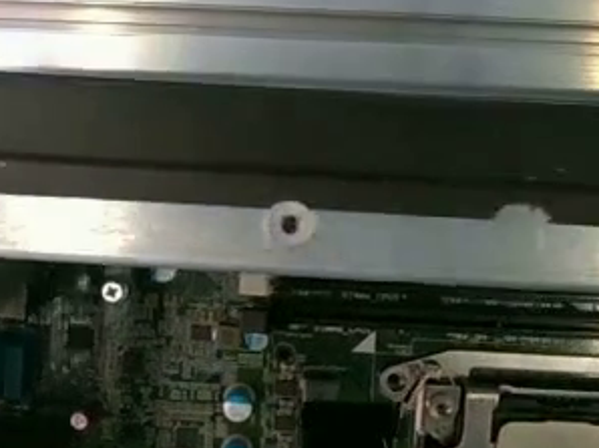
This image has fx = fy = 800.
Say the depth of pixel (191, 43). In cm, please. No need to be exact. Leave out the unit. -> 25
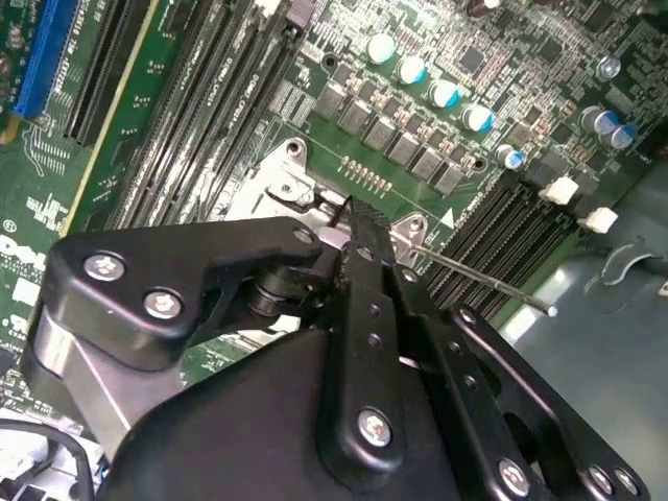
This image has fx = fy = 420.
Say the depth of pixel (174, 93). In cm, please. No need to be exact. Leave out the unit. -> 14
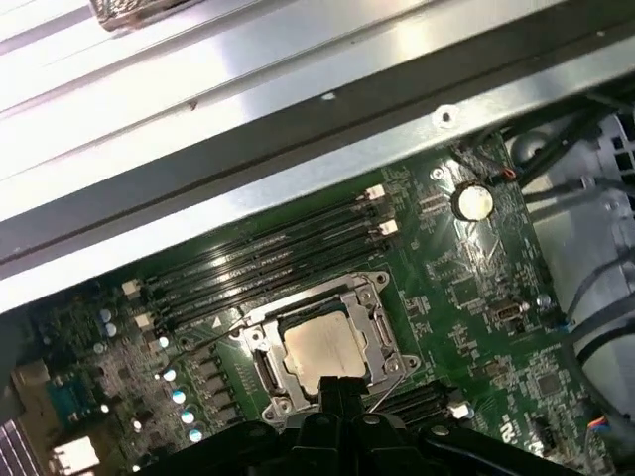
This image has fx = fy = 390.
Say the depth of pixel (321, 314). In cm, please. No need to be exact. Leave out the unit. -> 24
